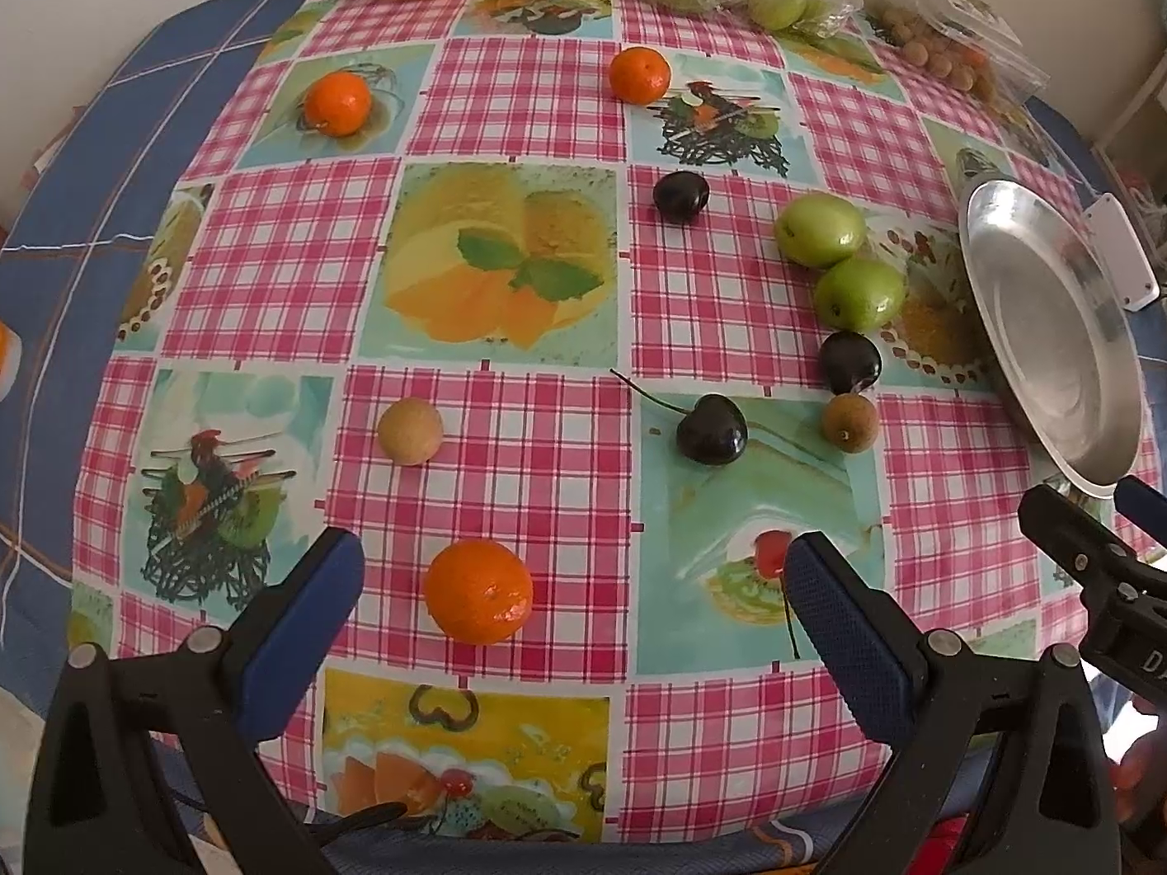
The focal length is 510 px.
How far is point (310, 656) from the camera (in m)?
0.075
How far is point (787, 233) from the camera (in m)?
0.218
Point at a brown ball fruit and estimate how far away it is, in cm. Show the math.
Location: (411, 430)
Edges: (385, 457), (435, 407)
Apparent size = sqrt((435 - 385)^2 + (457 - 407)^2) = 71 px
Real size: about 2.7 cm
Depth = focal length * real size / apparent size = 510 * 2.7 / 71 = 19.4 cm
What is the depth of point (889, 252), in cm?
24.7
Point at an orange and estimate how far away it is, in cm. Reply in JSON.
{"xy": [479, 591], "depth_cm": 15.2}
